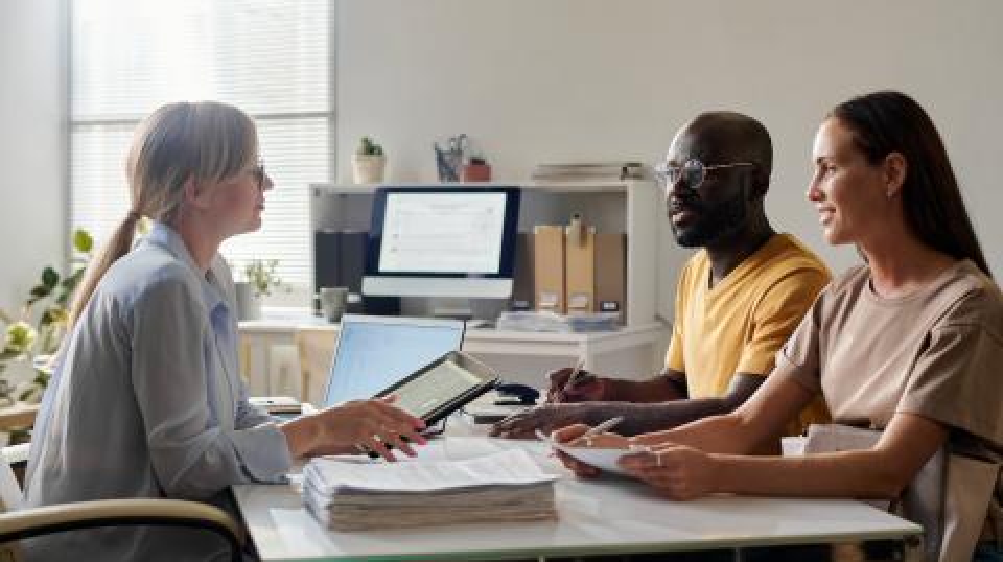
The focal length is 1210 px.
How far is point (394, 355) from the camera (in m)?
2.63
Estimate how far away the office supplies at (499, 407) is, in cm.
254.6
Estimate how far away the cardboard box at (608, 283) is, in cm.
443.4
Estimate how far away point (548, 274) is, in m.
4.48
